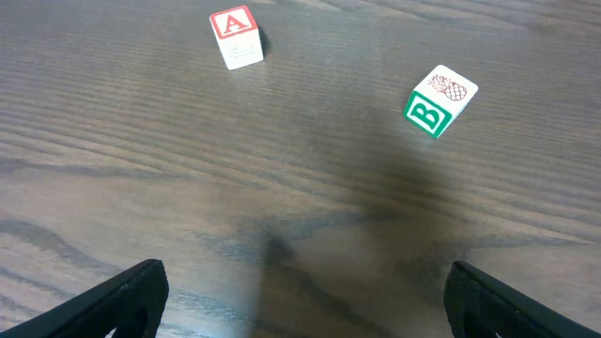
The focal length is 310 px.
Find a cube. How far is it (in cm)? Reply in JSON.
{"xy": [235, 35], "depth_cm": 22.1}
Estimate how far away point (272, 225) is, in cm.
18.9
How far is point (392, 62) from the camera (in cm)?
24.4
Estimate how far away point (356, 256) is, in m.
0.180
